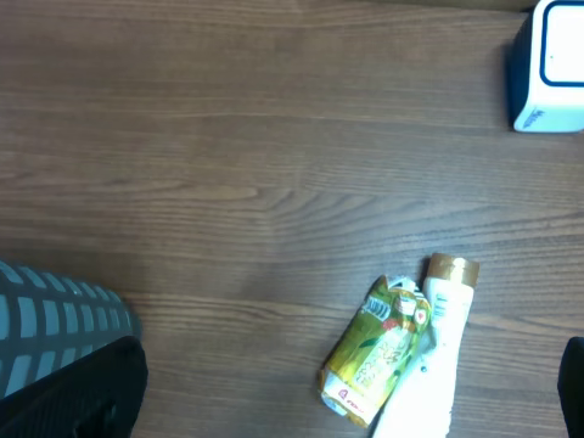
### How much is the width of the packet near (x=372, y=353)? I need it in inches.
2.5 inches

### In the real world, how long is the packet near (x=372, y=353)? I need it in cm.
Probably 13.8 centimeters.

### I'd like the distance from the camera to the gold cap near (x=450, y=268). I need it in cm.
Maybe 37.7 centimeters.

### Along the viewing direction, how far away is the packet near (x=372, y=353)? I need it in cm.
Looks like 36.3 centimeters.

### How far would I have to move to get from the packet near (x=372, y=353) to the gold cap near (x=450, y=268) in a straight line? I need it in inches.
roughly 4.3 inches

